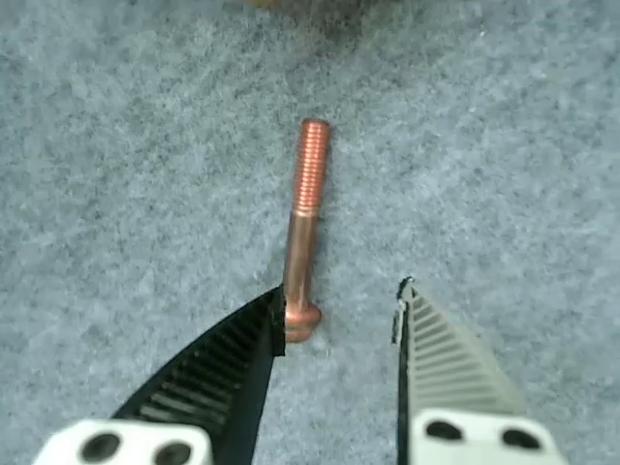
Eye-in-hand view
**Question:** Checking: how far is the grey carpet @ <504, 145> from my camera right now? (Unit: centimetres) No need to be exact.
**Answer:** 14 centimetres

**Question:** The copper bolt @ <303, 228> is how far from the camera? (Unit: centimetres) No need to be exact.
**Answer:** 14 centimetres

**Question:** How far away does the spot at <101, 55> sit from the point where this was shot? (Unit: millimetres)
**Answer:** 138 millimetres

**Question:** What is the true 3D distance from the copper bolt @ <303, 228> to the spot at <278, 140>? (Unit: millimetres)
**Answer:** 30 millimetres

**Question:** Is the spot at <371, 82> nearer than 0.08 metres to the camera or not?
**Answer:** no

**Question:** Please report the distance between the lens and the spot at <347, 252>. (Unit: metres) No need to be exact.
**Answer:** 0.16 metres

